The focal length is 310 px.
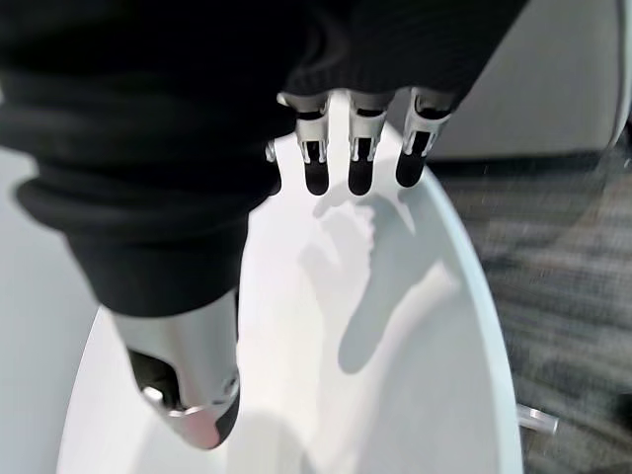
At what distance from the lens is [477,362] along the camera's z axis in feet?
0.33

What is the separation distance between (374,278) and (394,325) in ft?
0.08

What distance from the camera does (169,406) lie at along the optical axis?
0.227 ft

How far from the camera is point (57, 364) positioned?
535mm

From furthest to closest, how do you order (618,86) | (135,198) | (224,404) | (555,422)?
(555,422) → (618,86) → (224,404) → (135,198)

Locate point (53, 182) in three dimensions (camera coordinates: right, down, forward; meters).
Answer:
(-0.042, -0.012, 0.051)

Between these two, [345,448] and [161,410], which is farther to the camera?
[345,448]

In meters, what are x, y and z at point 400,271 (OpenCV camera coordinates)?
(0.042, 0.008, 0.134)

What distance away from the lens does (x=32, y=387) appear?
0.52m

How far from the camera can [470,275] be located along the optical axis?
0.379 feet

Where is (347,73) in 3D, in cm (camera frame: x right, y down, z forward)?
(0.9, -3.6, 6.2)

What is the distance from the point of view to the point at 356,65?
0.06 meters

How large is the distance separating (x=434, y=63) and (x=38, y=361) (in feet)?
2.28

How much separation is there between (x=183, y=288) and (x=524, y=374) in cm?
65.8

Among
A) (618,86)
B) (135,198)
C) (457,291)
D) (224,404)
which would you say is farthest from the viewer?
(618,86)

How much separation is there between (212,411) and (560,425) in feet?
2.09

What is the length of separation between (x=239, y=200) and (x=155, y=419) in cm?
28.1

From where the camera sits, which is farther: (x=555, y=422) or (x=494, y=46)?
(x=555, y=422)

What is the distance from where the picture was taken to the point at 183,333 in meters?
0.07

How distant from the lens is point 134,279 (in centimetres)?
6.0

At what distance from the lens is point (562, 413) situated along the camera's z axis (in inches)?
19.13

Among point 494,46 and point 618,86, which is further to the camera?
point 618,86

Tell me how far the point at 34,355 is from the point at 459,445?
2.161 ft
